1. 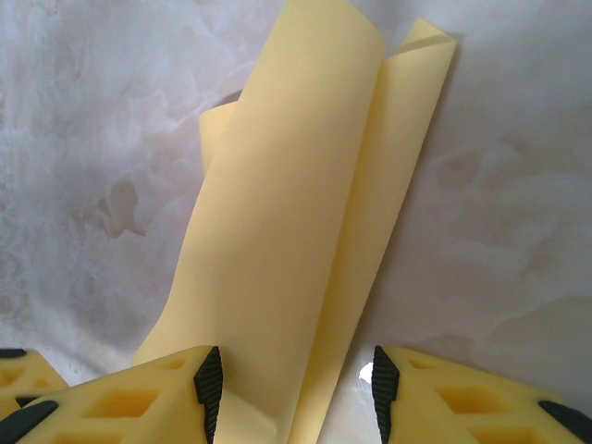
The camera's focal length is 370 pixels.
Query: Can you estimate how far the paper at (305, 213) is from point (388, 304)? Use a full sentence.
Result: The direct distance between point (388, 304) and the paper at (305, 213) works out to 3.1 centimetres.
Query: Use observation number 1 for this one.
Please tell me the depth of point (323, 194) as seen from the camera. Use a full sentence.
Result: The estimated depth of point (323, 194) from the camera is 8.9 centimetres.
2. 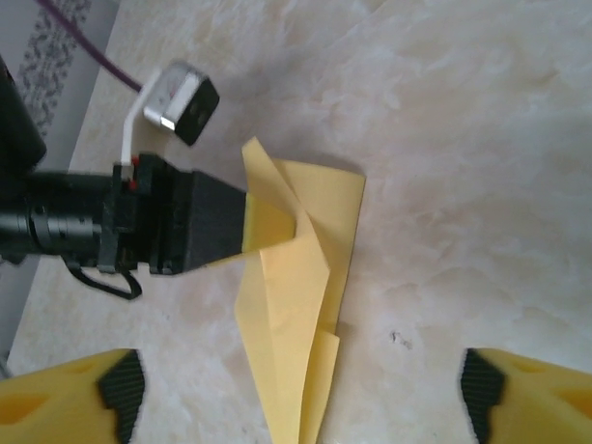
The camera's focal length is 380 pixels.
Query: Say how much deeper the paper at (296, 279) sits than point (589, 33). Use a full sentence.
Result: The distance from the camera to the paper at (296, 279) exceeds that to point (589, 33) by 6.8 centimetres.
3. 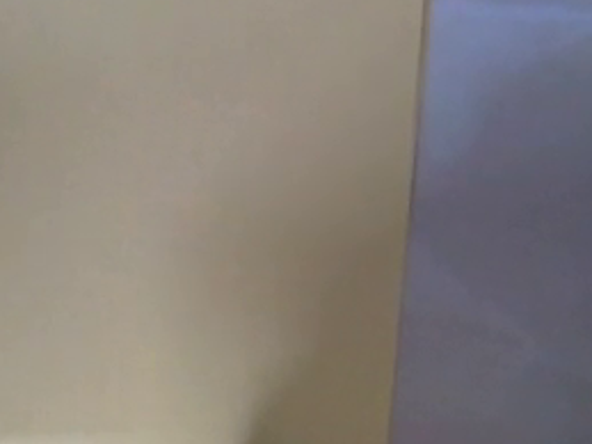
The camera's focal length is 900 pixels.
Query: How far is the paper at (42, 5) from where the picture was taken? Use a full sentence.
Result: From where the picture was taken, the paper at (42, 5) is about 9.3 centimetres away.
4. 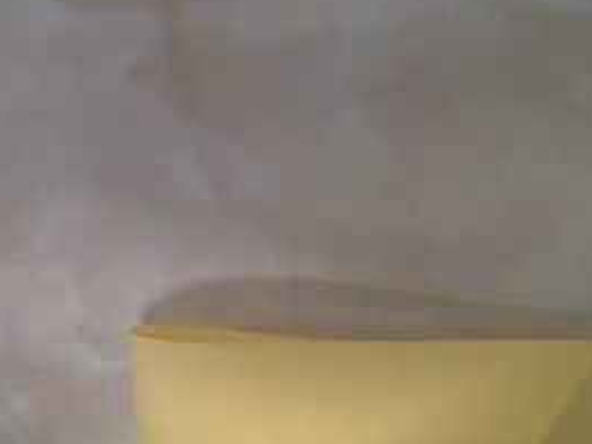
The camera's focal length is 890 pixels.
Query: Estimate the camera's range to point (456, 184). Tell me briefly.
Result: Point (456, 184) sits 10.6 centimetres from the camera.
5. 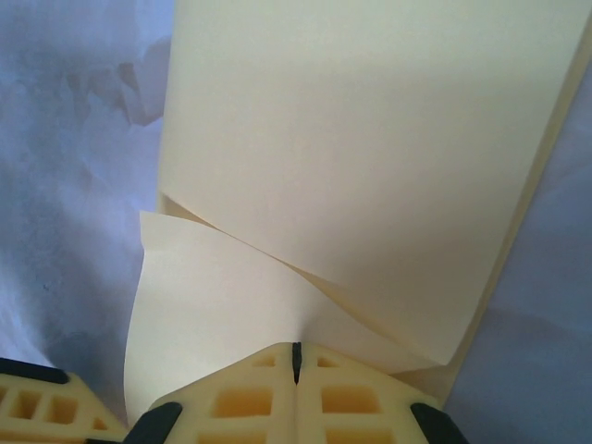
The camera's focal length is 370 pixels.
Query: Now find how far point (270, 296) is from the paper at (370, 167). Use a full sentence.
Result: The vector from the paper at (370, 167) to point (270, 296) has a length of 4.4 centimetres.
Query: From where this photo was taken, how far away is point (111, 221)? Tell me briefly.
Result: Point (111, 221) is at a depth of 13.9 centimetres.
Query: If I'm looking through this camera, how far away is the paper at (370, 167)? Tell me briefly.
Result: The paper at (370, 167) sits 7.9 centimetres from the camera.
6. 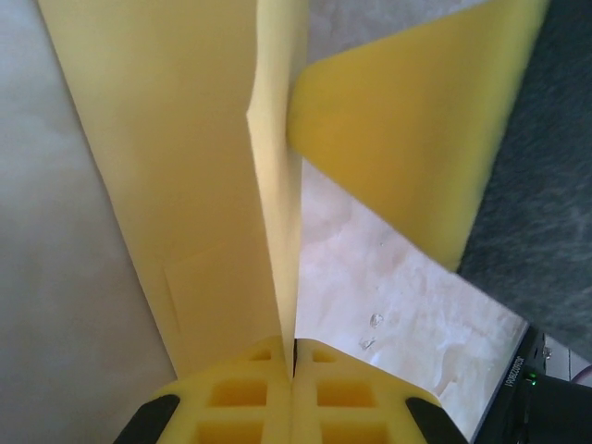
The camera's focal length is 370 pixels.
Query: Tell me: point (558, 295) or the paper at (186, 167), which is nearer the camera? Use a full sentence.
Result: Depth-wise, of point (558, 295) and the paper at (186, 167), the nearer is point (558, 295).
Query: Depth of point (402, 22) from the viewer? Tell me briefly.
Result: In camera coordinates, point (402, 22) has a depth of 16.6 centimetres.
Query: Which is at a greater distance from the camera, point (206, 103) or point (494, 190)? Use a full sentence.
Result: Given point (206, 103) and point (494, 190), the farther one from the lens is point (206, 103).
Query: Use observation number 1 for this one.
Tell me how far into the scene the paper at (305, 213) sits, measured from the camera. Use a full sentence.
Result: The picture puts the paper at (305, 213) at a depth of 9.2 centimetres.
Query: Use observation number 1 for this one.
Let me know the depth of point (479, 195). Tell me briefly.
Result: The distance from the camera to point (479, 195) is 7.6 centimetres.
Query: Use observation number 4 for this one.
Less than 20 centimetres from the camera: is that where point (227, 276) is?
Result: Yes
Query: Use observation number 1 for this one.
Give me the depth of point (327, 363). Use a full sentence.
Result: As far as I can tell, point (327, 363) is 9.8 centimetres from the camera.
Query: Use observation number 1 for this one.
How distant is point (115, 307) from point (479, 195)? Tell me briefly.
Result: Straight-line distance, point (479, 195) to point (115, 307): 17.8 centimetres.
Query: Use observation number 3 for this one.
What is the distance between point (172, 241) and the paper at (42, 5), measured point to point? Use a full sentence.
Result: Measured point to point, point (172, 241) and the paper at (42, 5) are 2.8 centimetres apart.
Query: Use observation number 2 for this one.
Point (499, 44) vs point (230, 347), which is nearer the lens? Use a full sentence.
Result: Between point (499, 44) and point (230, 347), the one closer to the camera is point (499, 44).
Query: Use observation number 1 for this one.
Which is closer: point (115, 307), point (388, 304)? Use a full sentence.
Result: The nearer to the camera, of point (115, 307) and point (388, 304), is point (388, 304).
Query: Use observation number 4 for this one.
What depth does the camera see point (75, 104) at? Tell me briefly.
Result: Along the camera's viewing axis, point (75, 104) is 13.7 centimetres out.
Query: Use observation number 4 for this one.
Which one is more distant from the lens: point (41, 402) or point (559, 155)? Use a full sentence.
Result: Comparing how far point (41, 402) and point (559, 155) are from the camera, the farther is point (41, 402).
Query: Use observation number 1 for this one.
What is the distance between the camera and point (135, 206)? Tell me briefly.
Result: Measured from the camera, point (135, 206) is 16.3 centimetres away.
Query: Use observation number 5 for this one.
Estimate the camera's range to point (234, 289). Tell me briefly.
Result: In camera coordinates, point (234, 289) has a depth of 10.6 centimetres.
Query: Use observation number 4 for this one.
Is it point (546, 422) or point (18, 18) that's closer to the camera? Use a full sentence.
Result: The nearer to the camera, of point (546, 422) and point (18, 18), is point (546, 422).
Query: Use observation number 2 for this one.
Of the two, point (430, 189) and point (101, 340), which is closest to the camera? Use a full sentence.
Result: Weighing point (430, 189) against point (101, 340) for camera distance, the nearer is point (430, 189).
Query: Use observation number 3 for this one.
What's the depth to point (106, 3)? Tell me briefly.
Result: From the lens, point (106, 3) is about 9.0 centimetres away.
